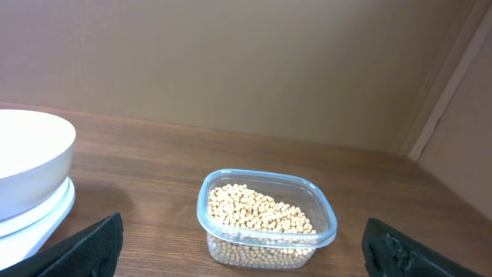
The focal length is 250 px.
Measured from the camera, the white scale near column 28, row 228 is 25.9 centimetres away.
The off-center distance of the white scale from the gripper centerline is 22.7 centimetres to the left.
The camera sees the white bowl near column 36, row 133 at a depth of 32.6 centimetres.
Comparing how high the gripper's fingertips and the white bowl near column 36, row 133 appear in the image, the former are lower.
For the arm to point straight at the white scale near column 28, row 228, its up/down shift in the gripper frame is 12.2 centimetres down.
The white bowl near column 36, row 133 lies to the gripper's left.
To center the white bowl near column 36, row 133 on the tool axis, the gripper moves 27.5 centimetres to the left and 5.9 centimetres down.
